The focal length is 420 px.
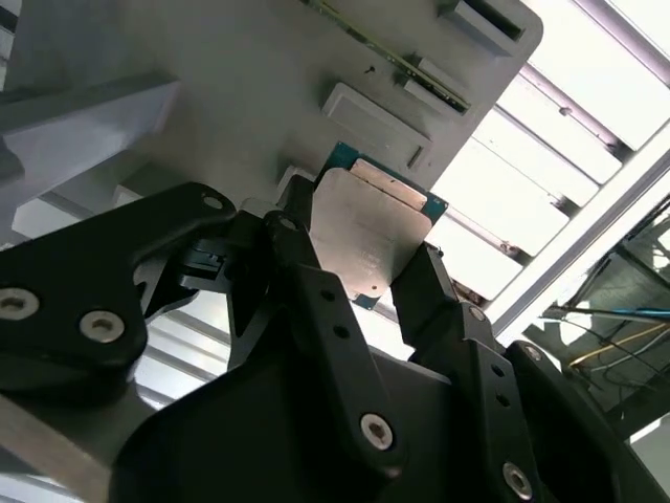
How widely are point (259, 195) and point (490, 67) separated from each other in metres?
0.14

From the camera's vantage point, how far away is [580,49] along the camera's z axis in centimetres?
20.7

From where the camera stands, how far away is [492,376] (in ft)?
0.30

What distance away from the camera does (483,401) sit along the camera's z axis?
82mm

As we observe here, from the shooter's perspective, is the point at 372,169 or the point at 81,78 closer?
the point at 372,169

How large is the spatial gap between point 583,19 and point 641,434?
1236mm

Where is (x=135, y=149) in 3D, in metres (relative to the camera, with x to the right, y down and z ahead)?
(-0.107, -0.053, 0.222)

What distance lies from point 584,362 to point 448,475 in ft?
5.06

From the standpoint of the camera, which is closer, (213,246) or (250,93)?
(213,246)

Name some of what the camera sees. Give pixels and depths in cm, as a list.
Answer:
- grey plastic tray (210, 63): 20.3 cm
- cpu (372, 236): 14.9 cm
- thin green memory stick (387, 58): 19.9 cm

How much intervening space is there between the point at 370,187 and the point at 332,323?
70 millimetres

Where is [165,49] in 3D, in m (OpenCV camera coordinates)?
(-0.082, -0.097, 0.200)

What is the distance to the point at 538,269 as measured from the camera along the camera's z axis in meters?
0.26

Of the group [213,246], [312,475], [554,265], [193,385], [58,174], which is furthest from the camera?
[193,385]

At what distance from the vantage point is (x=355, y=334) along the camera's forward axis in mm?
82

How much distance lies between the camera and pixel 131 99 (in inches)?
6.47

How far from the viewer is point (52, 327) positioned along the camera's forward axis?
6.0 centimetres

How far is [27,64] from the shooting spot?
0.20m
